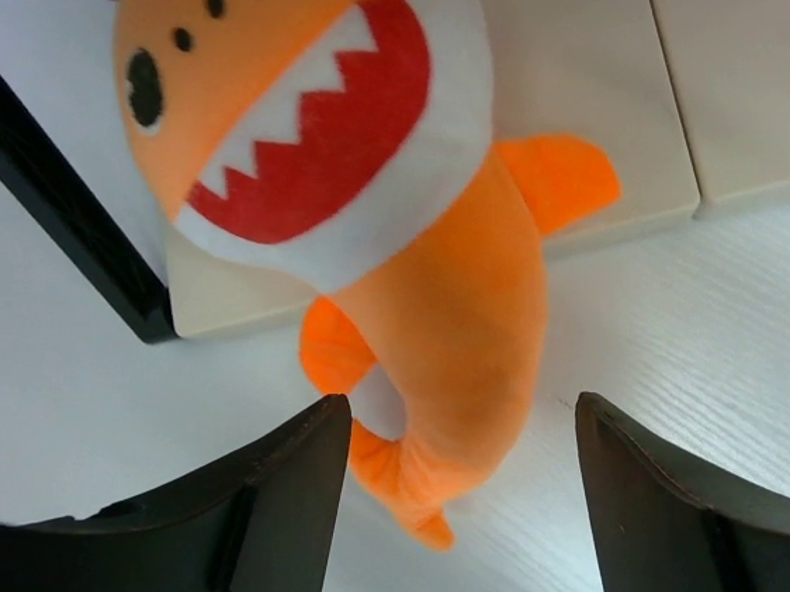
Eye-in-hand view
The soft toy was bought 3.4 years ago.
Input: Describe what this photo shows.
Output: A soft orange and white toy with a wide red mouth and jagged white teeth lies across a pale surface and the edge of some cream-coloured slabs. Two dark gripper fingers reach in from the bottom corners, and a black bar runs along the left side.
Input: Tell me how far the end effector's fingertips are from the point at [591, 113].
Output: 135 millimetres.
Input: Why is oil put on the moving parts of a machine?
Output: Oil reduces friction, so the parts move smoothly and wear out more slowly.
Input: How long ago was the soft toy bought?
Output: 3.4 years ago
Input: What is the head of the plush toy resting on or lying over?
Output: The toy's head is over a cream-coloured slab.
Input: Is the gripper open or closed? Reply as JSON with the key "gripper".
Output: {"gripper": "open"}
